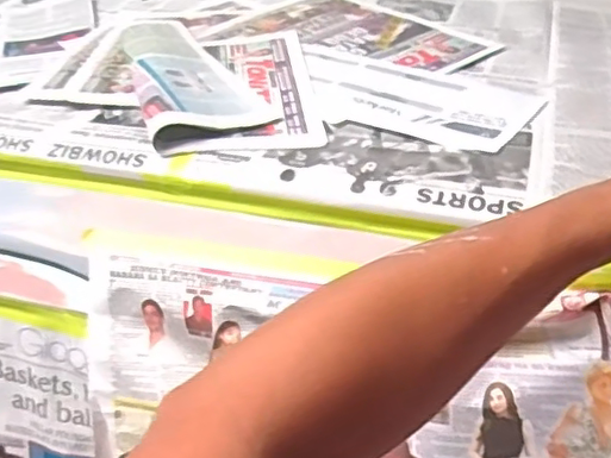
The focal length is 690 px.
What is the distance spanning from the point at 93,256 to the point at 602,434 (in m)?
0.440

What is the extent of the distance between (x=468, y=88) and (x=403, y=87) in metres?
0.071

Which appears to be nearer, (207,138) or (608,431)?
(608,431)

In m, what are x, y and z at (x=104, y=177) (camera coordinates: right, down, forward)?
(-0.191, -0.049, 0.656)

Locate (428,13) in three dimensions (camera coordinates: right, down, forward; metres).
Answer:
(0.170, -0.299, 0.961)

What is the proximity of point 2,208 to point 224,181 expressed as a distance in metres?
0.221

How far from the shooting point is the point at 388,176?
61.1 cm

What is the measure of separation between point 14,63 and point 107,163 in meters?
0.302

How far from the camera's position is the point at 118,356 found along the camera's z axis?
0.620 meters

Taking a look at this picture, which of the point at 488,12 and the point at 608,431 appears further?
the point at 488,12

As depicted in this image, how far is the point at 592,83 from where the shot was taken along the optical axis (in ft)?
2.521

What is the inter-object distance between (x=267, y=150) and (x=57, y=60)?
0.370m

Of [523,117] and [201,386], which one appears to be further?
[523,117]

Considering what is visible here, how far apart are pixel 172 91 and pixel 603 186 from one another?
1.624 ft

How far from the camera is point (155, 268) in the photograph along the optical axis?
59.9 cm

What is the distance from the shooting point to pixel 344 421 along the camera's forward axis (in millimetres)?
260

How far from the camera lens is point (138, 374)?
2.015 ft

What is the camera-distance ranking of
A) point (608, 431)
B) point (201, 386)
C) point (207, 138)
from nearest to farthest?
point (201, 386)
point (608, 431)
point (207, 138)

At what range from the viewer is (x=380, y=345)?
0.264 m

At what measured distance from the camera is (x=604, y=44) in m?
0.866

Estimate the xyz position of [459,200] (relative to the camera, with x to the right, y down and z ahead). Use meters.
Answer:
(0.129, -0.024, 0.585)

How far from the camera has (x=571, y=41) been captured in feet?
2.868

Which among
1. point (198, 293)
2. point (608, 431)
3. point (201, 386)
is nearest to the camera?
point (201, 386)
